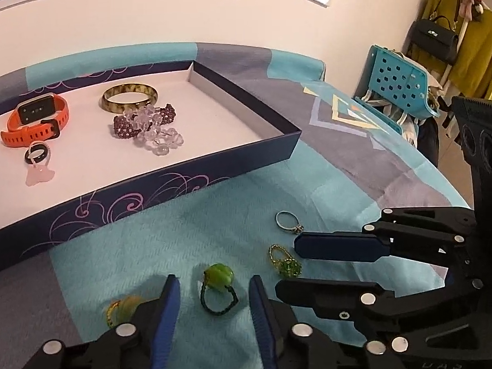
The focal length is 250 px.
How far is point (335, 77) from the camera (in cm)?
58.8
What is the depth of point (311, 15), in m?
0.384
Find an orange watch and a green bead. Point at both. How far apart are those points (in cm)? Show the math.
Orange watch: at (49, 109), depth ≈ 19.8 cm
Green bead: at (219, 276), depth ≈ 12.6 cm
Gap across the image ≈ 22.2 cm
Depth gap = 19.8 - 12.6 = 7.2 cm
Straight-line distance = √(gap across the image² + depth gap²) = √(22.2² + 7.2²) = 23.3 cm
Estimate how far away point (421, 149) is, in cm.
77.7
